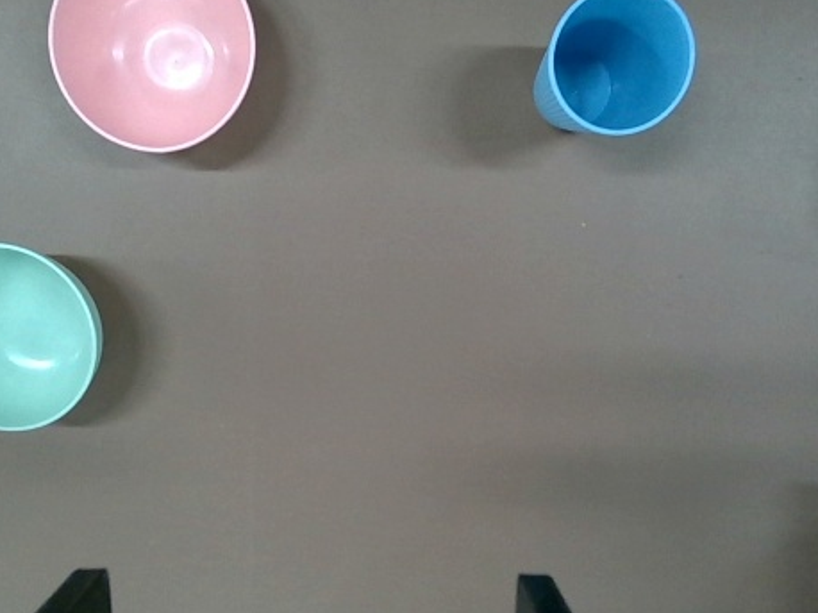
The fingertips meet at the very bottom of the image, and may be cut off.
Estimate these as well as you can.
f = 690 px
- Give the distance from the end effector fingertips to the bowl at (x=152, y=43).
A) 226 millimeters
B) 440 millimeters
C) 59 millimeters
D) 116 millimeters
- B
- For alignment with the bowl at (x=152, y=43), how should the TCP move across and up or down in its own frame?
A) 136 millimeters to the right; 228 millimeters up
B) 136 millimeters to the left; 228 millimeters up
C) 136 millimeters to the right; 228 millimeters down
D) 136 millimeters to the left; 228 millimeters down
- B
